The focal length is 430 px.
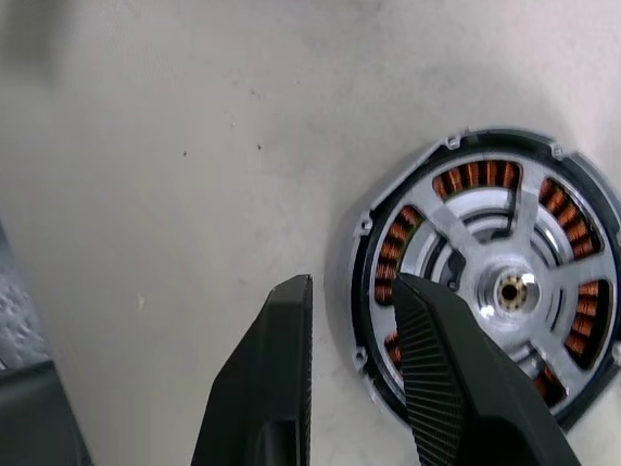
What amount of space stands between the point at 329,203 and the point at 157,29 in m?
0.074

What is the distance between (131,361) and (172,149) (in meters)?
0.064

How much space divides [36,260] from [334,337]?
0.092 m

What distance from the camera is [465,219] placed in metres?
0.126

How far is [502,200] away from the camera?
128 millimetres

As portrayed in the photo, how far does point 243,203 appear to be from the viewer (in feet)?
0.441

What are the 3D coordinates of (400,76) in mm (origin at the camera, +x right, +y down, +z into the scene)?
(30, -53, 146)

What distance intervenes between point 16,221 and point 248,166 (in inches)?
2.69

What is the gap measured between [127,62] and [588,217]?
0.144 metres

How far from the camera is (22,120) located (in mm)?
121

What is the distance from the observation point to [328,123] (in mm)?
140

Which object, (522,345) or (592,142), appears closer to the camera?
(522,345)

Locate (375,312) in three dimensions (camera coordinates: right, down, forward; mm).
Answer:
(20, 25, 136)

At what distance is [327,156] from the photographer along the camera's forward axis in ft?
0.460

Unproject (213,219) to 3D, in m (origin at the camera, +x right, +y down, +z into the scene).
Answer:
(-0.030, -0.004, 0.132)

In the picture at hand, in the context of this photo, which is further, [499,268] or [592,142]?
[592,142]

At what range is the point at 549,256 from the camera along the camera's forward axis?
12.8 centimetres

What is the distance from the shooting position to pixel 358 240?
0.137 meters

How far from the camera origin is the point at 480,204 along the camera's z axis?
0.128 meters
